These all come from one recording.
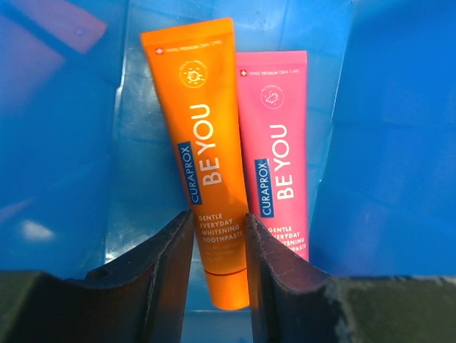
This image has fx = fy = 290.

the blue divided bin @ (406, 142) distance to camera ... 4.8 inches
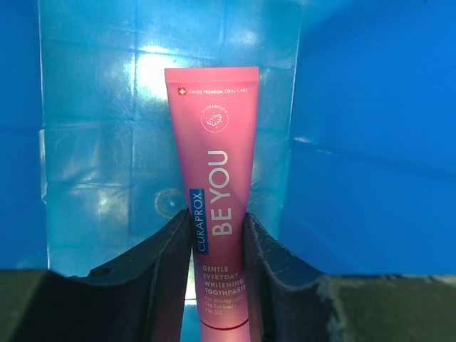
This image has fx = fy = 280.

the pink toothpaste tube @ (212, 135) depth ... 4.5 inches
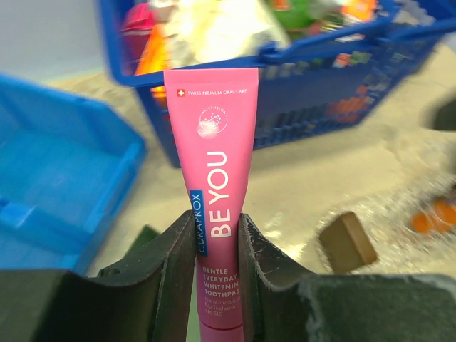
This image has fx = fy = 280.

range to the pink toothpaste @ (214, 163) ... 5.1 inches
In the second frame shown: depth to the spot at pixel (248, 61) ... 5.7 inches
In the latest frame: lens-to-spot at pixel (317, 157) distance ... 17.4 inches
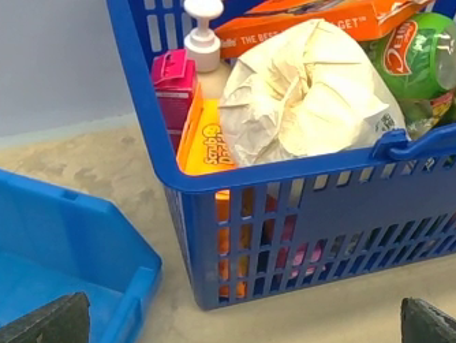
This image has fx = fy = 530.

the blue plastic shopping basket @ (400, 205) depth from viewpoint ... 15.4 inches
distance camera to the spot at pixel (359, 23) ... 14.2 inches
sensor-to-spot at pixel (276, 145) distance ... 12.9 inches
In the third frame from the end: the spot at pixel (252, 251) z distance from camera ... 3.6 inches
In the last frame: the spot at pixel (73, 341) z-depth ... 5.3 inches
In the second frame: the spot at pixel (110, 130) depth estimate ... 5.4 inches
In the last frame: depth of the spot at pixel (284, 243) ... 15.2 inches
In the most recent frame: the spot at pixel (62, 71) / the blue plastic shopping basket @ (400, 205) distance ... 14.6 inches
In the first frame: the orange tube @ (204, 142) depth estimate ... 5.5 inches
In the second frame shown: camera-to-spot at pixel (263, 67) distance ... 5.7 inches
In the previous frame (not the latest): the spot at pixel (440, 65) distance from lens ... 22.6 inches
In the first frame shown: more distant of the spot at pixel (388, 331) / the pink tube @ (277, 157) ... the pink tube @ (277, 157)
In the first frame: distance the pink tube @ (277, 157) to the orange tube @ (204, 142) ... 1.6 inches
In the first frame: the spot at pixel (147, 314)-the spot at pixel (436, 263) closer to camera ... the spot at pixel (147, 314)
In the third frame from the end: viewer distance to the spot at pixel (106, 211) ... 5.7 inches
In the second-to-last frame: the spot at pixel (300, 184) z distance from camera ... 16.4 inches
